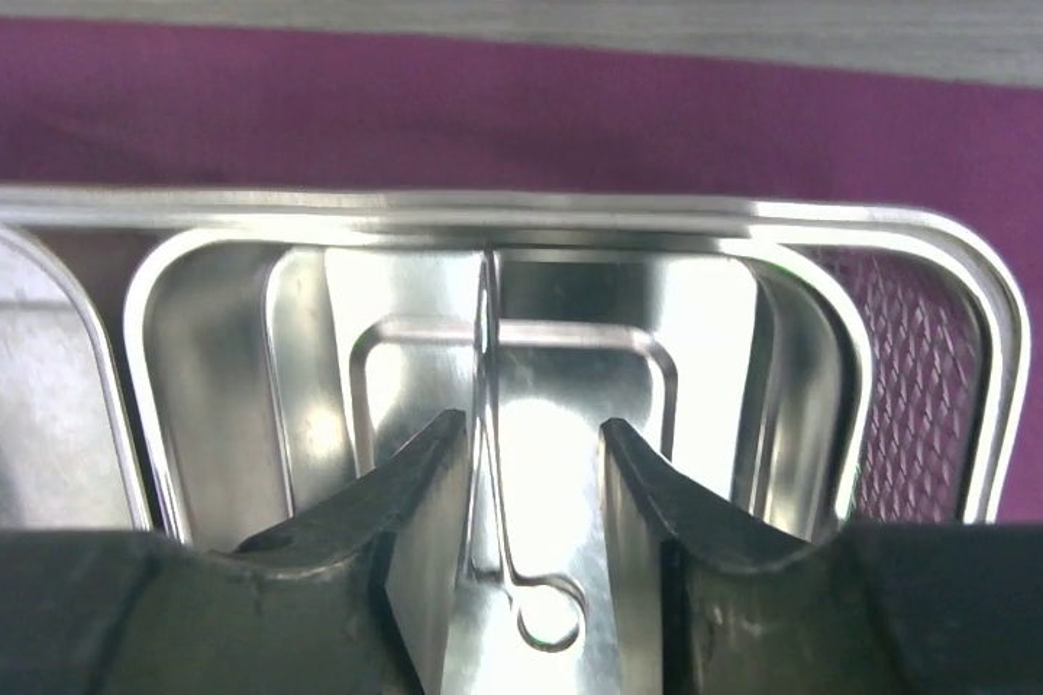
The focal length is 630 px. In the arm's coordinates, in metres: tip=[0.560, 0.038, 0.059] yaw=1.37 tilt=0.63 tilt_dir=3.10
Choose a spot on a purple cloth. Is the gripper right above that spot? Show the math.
Purple cloth: at (74, 102)
Where the gripper would land: (543, 391)
Error right in the picture ≈ -0.135 m
Error up in the picture ≈ 0.080 m
Picture right, in the arm's axes = (cos(yaw), sin(yaw)) = (cos(1.37), sin(1.37)) = (0.199, 0.980)
Picture up, in the arm's axes = (-sin(yaw), cos(yaw)) = (-0.980, 0.199)
Move = error right × picture right + error up × picture up = -0.135 × (0.199, 0.980) + 0.080 × (-0.980, 0.199) = (-0.105, -0.116) m
Goal = tip + move = (0.560, 0.038) + (-0.105, -0.116) = (0.455, -0.078) m
Distance to move = √((-0.105)² + (-0.116)²) = 0.156 m
Lined up (within 0.02 m)? 0.156 ≥ 0.02, so no
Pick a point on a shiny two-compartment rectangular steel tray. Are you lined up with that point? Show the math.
Shiny two-compartment rectangular steel tray: at (796, 333)
Where the gripper would land: (543, 391)
Error right in the picture ≈ 0.065 m
Error up in the picture ≈ 0.020 m
Picture right, in the arm's axes = (cos(yaw), sin(yaw)) = (cos(1.37), sin(1.37)) = (0.199, 0.980)
Picture up, in the arm's axes = (-sin(yaw), cos(yaw)) = (-0.980, 0.199)
Move = error right × picture right + error up × picture up = 0.065 × (0.199, 0.980) + 0.020 × (-0.980, 0.199) = (-0.007, 0.068) m
Goal = tip + move = (0.560, 0.038) + (-0.007, 0.068) = (0.553, 0.106) m
Distance to move = √((-0.007)² + 0.068²) = 0.068 m
Lined up (within 0.02 m)? 0.068 ≥ 0.02, so no
